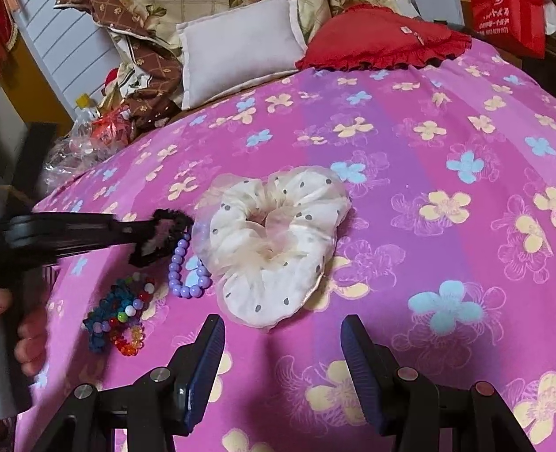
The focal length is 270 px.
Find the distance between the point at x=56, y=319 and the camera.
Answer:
0.251 m
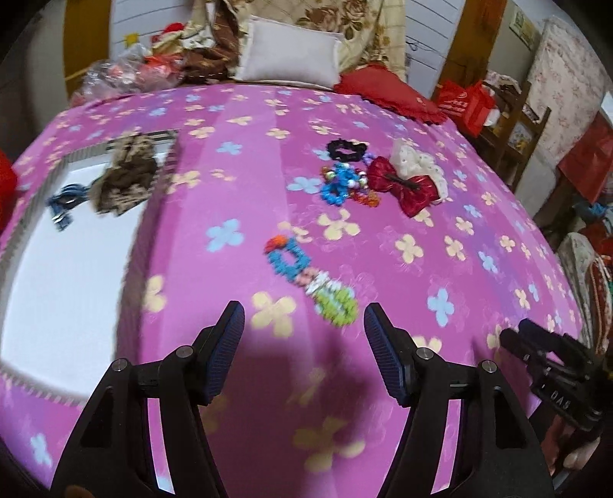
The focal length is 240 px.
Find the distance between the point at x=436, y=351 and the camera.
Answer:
0.175 m
